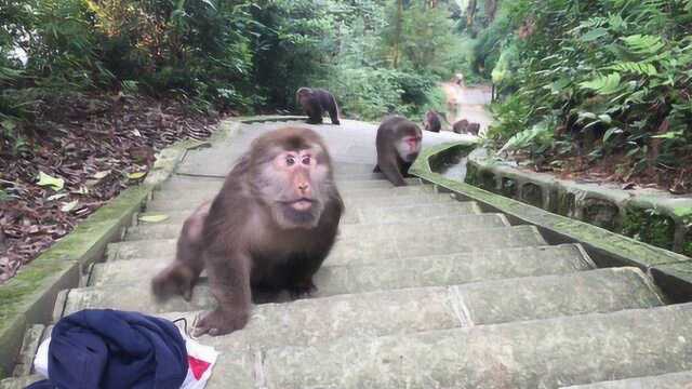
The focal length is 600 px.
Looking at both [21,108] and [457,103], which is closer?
[21,108]

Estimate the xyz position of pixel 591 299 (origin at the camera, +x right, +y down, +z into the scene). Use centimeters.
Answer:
(97, 42, 238)

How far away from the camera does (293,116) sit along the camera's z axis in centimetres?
1334

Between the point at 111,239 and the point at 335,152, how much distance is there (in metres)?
5.63

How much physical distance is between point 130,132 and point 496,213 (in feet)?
14.9

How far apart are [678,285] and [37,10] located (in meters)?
5.45

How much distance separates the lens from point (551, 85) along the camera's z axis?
16.7 feet

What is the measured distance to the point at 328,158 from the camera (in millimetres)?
2641

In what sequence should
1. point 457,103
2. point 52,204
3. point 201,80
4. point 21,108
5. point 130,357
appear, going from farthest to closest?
point 457,103, point 201,80, point 21,108, point 52,204, point 130,357

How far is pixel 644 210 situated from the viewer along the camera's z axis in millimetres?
3363

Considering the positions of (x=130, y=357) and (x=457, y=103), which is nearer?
(x=130, y=357)

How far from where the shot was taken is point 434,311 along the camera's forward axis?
2285 millimetres

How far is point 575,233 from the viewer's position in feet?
10.4

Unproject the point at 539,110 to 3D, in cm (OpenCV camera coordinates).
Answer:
(181, -79, 566)

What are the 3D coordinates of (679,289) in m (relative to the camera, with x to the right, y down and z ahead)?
(1.32, 0.37, 2.39)

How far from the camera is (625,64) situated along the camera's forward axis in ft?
13.0

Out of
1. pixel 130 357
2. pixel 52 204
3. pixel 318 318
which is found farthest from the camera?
pixel 52 204

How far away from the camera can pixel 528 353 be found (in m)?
1.87

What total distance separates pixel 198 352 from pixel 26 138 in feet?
13.0

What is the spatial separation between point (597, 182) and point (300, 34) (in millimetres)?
10123

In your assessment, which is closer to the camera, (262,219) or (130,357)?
(130,357)

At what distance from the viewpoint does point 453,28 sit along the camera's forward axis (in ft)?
85.9

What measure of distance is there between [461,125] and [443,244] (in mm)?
15999
